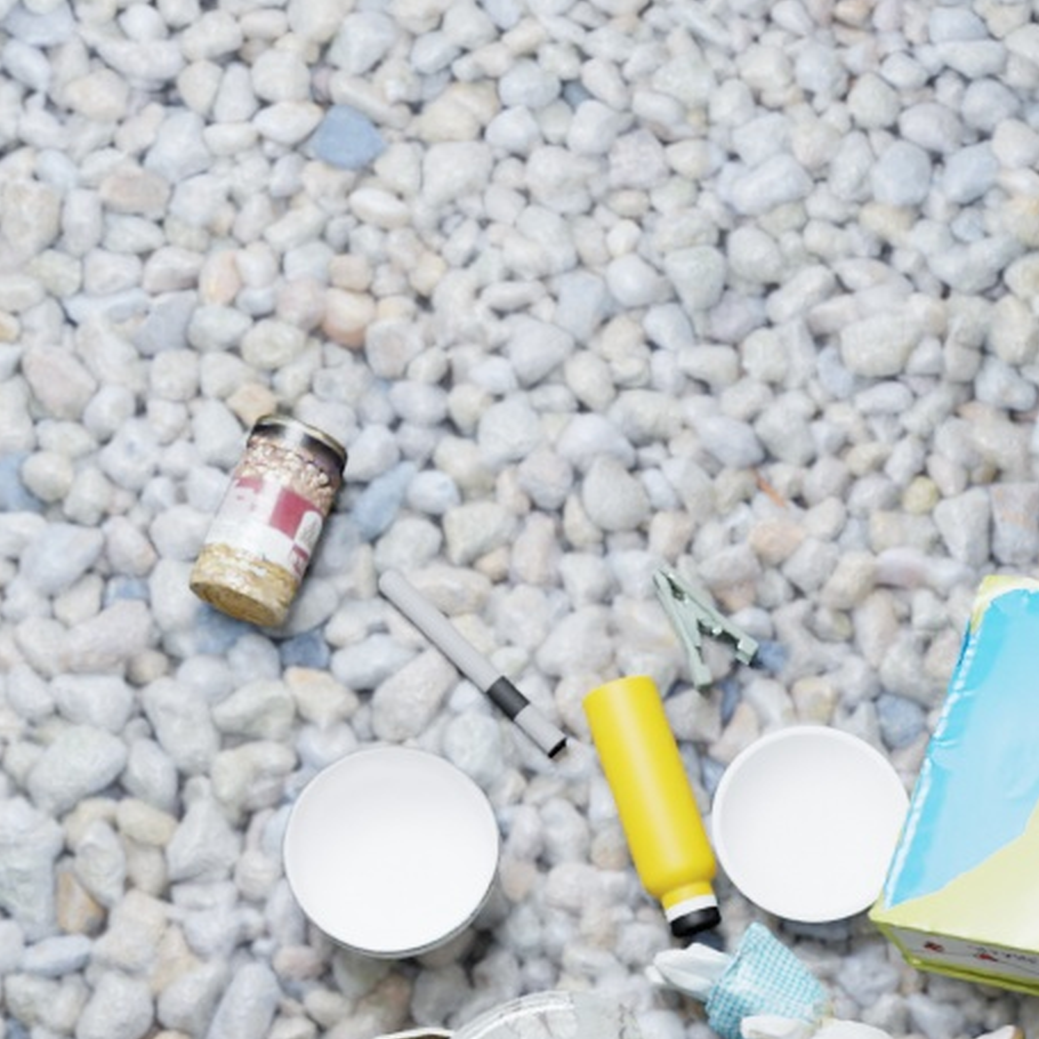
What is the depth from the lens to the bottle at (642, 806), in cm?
116.3
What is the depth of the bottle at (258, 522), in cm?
116.9
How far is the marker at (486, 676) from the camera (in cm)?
118.5
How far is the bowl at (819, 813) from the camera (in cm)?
117.1
